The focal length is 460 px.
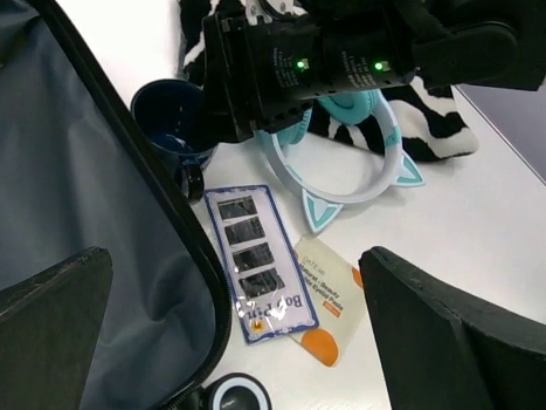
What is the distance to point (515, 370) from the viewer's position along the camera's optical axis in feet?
0.214

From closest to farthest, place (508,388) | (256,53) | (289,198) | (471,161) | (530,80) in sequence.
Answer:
(508,388) < (530,80) < (256,53) < (289,198) < (471,161)

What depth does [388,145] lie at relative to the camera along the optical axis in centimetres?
58.0

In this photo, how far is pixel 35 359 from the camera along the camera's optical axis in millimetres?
97

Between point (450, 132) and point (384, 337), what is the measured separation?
1.846 ft

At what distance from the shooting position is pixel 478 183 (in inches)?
26.18

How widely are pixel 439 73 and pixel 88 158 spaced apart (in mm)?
274

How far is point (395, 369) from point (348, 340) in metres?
0.358

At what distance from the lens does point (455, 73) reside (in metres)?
0.270

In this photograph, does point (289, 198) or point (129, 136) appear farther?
point (289, 198)

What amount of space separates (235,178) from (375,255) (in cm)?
38.2

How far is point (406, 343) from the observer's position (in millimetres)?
111

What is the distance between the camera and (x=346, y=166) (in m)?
0.583

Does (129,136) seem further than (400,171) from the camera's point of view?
No

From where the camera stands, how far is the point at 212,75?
0.365 m

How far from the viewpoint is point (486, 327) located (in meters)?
0.080

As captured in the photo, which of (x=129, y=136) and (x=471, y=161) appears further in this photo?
(x=471, y=161)

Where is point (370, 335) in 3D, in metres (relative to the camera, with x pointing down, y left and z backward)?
(0.133, -0.099, -0.473)

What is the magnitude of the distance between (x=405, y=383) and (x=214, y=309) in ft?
0.718

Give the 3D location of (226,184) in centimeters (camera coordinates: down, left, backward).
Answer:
(-2.3, 5.2, -50.3)

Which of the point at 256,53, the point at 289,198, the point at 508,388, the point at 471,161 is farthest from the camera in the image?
the point at 471,161

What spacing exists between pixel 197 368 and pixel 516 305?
450 millimetres

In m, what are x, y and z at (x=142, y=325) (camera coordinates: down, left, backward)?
(0.097, 0.107, -0.368)
